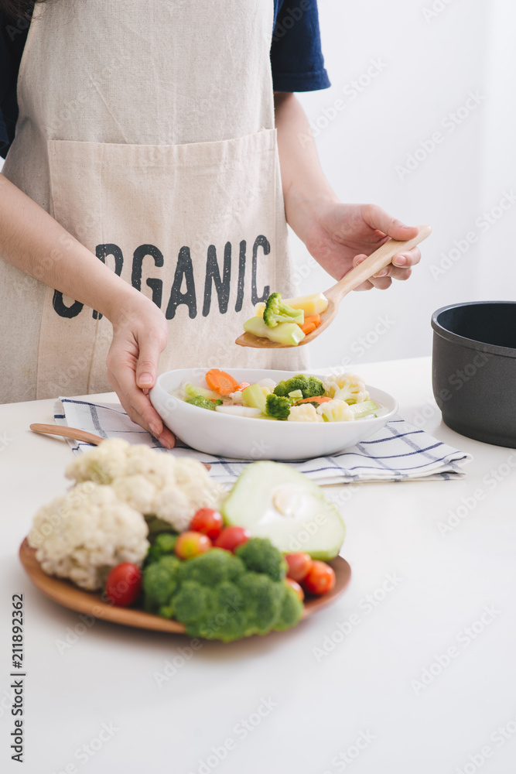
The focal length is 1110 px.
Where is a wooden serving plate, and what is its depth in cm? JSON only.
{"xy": [140, 617], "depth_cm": 84.0}
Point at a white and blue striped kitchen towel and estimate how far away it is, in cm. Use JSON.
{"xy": [345, 466], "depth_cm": 114.3}
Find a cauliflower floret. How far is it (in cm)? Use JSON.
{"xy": [151, 481], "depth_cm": 89.0}
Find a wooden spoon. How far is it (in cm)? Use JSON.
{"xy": [345, 288], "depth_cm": 131.2}
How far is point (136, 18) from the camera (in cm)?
136.1
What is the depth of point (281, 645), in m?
0.872
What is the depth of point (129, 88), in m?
1.380
